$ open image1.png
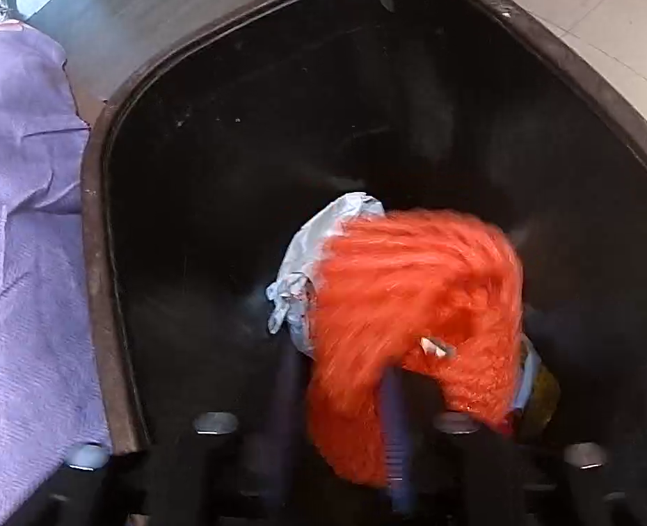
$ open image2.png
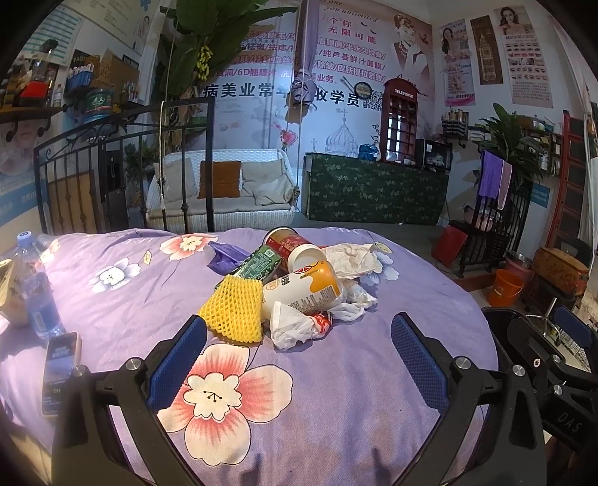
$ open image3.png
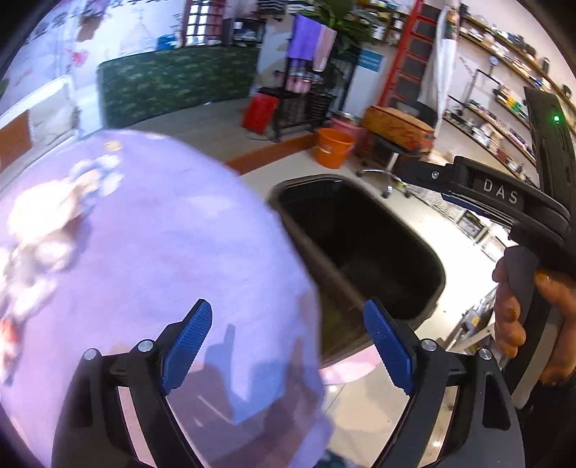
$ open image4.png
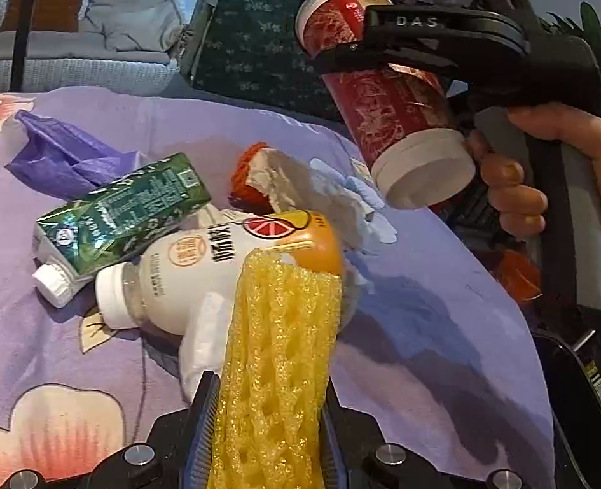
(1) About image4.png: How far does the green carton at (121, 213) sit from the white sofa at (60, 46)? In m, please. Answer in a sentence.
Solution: Measured in 3D, the distance from the white sofa at (60, 46) to the green carton at (121, 213) is 1.382m.
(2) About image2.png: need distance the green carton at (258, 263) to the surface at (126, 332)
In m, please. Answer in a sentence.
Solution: The segment joining the green carton at (258, 263) and the surface at (126, 332) has a length of 0.240m.
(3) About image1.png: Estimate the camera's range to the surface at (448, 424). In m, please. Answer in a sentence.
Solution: The surface at (448, 424) sits 0.082m from the camera.
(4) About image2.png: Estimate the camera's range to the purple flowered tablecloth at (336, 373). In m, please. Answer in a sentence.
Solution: The purple flowered tablecloth at (336, 373) lies at roughly 0.235m from the camera.
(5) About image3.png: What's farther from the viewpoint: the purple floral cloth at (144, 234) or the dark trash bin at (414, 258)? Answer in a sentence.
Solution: For the purple floral cloth at (144, 234) versus the dark trash bin at (414, 258), the deeper object is the dark trash bin.
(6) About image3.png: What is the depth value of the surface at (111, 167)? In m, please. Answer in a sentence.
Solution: The camera sees the surface at (111, 167) at a depth of 0.245m.
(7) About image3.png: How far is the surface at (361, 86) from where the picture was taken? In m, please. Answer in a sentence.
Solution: From the look of it, the surface at (361, 86) is 1.734m from the camera.
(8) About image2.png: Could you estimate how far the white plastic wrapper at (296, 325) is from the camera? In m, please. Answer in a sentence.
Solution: From the lens, the white plastic wrapper at (296, 325) is about 0.277m away.
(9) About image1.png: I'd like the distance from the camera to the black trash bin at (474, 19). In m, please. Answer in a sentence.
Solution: The z-distance from the camera to the black trash bin at (474, 19) is 0.163m.
